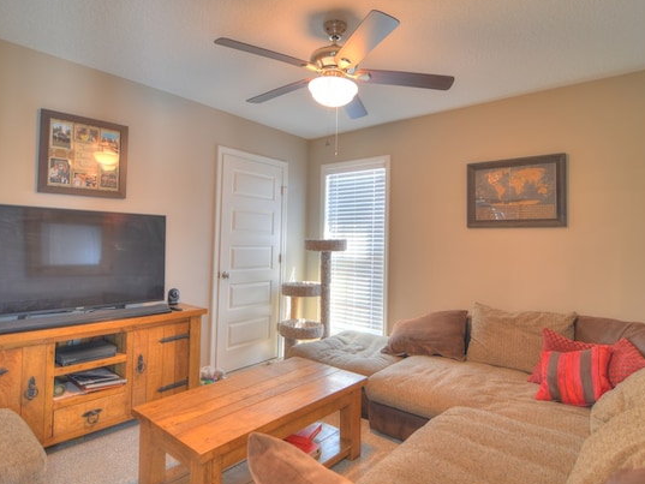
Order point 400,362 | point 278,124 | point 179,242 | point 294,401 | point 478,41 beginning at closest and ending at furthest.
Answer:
point 294,401, point 478,41, point 400,362, point 179,242, point 278,124

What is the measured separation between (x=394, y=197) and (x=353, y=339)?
1.47 metres

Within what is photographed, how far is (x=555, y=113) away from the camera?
284cm

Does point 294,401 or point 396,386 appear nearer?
point 294,401

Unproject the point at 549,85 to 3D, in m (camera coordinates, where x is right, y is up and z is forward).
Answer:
(1.77, 1.21, 2.80)

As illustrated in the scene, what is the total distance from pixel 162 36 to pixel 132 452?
2579mm

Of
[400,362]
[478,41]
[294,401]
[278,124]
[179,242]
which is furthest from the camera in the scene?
[278,124]

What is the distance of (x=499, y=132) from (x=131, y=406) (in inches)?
140

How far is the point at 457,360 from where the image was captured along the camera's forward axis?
2.72 meters

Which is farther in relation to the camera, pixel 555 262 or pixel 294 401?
pixel 555 262

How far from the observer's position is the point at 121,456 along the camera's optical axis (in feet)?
7.38

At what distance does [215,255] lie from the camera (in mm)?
3539

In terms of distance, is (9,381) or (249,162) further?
(249,162)

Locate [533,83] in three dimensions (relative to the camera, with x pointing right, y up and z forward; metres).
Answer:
(1.62, 1.21, 2.77)

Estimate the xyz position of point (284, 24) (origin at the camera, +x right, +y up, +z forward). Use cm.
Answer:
(-22, 124, 212)

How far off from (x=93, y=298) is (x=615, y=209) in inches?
148

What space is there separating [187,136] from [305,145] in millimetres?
1538

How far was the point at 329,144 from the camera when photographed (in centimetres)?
430

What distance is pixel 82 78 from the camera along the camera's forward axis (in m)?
2.73

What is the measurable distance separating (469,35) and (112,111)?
2590 mm

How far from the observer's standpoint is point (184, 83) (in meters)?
2.98

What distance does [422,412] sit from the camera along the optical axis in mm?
2189

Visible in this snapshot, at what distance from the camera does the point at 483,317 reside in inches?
110
